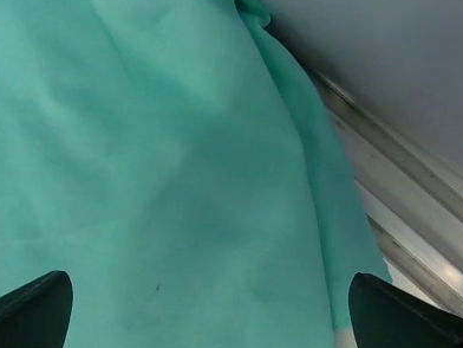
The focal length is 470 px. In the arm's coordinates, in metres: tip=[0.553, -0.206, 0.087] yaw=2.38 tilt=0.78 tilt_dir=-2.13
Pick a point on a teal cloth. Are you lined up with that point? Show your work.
Teal cloth: pixel (90, 113)
Spot straight below the gripper: (230, 244)
Gap right in the picture ≈ -0.064 m
Gap up in the picture ≈ 0.059 m
Picture right, in the arm's axes = (cos(yaw), sin(yaw)) = (cos(2.38), sin(2.38)) = (-0.724, 0.690)
Picture up, in the arm's axes = (-sin(yaw), cos(yaw)) = (-0.690, -0.724)
Move = gap right × picture right + gap up × picture up = -0.064 × (-0.724, 0.690) + 0.059 × (-0.690, -0.724) = (0.006, -0.087) m
Target = tip + move = (0.553, -0.206) + (0.006, -0.087) = (0.559, -0.293) m
Length of the move = √(0.006² + (-0.087)²) = 0.087 m
Lined up (within 0.02 m)? 0.087 ≥ 0.02, so no
